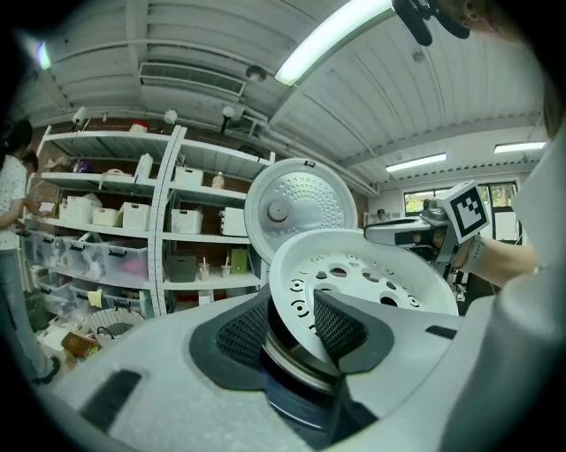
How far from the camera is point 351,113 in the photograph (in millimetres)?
1423

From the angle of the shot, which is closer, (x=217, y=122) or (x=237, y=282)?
(x=237, y=282)

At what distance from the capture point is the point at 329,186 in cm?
31.4

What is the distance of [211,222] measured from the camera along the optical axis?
1.542 metres

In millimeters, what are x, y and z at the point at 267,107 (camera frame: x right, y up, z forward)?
(-262, 1662, 1479)

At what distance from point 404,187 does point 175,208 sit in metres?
4.984

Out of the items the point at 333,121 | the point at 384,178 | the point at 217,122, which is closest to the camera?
the point at 217,122

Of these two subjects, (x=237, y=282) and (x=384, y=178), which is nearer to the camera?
(x=237, y=282)

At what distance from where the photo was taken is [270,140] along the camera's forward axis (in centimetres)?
173.9

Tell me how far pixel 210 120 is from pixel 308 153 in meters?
1.530

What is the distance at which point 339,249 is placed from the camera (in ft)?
0.715

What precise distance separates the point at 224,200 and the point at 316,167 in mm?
1269

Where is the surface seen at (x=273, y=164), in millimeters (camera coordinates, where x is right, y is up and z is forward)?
(-27, 132, 268)

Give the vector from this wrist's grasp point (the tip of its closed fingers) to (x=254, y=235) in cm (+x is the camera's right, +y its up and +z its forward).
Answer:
(-6.7, 3.7, 13.3)

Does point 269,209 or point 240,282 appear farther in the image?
point 240,282

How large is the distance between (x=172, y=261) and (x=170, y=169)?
2.430 feet

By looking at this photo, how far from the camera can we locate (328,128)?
1818mm

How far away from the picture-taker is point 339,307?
0.238 feet

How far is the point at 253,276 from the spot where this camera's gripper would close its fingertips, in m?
1.352

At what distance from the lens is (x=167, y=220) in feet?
3.691

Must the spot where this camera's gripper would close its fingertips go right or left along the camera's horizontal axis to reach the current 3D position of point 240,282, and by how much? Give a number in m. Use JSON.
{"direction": "left", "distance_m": 0.438}

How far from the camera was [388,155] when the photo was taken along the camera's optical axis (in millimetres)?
2150

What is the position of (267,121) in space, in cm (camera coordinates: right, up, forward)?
(-26.4, 147.5, 157.4)

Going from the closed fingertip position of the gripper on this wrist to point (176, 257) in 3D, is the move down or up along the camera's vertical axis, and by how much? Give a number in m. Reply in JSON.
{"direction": "down", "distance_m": 0.191}

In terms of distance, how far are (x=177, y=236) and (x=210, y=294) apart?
60.8 cm

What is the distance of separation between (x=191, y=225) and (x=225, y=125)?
3.860ft

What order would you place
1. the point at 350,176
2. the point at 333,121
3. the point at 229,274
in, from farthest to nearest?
the point at 350,176
the point at 333,121
the point at 229,274
